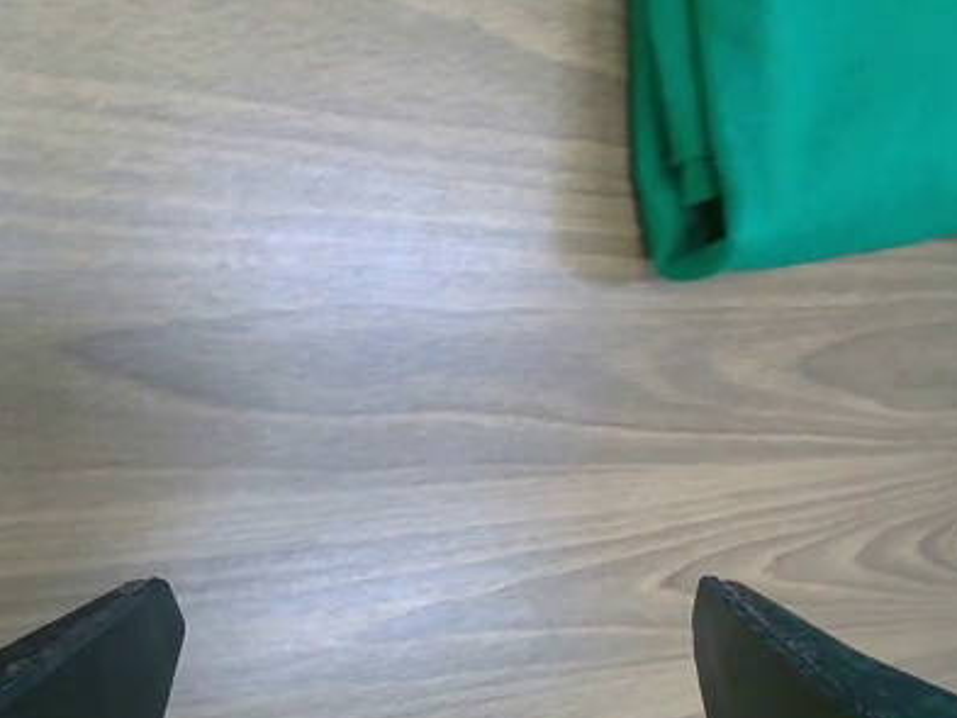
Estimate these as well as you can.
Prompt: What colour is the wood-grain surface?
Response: Greyish brown

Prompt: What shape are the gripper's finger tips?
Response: Tapered and pointed

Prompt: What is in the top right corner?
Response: It is a piece of folded green fabric.

Prompt: In this picture, the green t-shirt at (894, 69) is left of the gripper or right?
Response: right

